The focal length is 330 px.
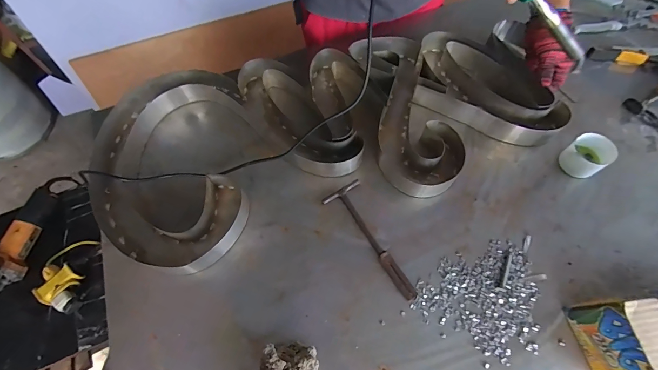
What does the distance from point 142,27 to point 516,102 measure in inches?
69.04

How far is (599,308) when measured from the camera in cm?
46.7

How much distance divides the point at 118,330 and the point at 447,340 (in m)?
0.529

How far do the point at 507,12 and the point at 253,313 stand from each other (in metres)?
0.800

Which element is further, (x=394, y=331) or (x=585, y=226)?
(x=585, y=226)

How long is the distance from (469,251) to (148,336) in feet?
1.811

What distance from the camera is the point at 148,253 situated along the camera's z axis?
57.1cm

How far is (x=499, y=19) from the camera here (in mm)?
756

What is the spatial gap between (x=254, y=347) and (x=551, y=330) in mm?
460

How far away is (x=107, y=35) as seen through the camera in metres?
1.584

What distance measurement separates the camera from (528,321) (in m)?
0.525

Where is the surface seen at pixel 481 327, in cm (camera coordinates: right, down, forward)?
(23.6, 22.2, 52.1)

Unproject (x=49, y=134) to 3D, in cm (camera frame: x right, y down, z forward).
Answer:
(-138.6, -25.2, 156.7)

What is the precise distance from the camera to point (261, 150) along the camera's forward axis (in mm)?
666

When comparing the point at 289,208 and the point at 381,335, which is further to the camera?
the point at 289,208

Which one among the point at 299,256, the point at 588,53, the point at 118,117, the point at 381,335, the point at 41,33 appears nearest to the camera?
the point at 381,335

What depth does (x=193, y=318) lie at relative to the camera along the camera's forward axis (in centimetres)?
52.3

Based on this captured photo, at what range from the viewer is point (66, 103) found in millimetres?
1610

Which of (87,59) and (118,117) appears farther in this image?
(87,59)

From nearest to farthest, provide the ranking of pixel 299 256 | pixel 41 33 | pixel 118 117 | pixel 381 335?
1. pixel 381 335
2. pixel 299 256
3. pixel 118 117
4. pixel 41 33

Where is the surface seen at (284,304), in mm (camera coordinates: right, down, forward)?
(-74, 197, 534)

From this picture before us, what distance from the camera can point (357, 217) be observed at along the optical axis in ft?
1.957

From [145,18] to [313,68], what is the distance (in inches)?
55.44
